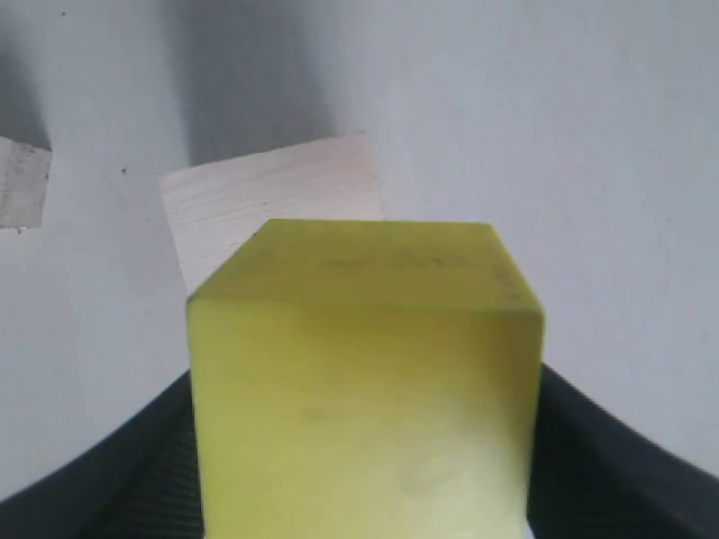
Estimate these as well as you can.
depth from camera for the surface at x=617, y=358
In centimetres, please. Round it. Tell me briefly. 31cm, roughly.
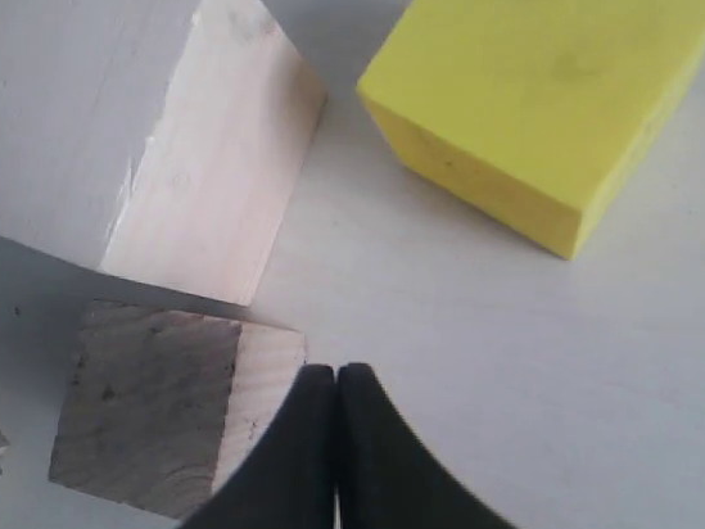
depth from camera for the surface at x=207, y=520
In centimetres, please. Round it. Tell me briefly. 7cm, roughly.
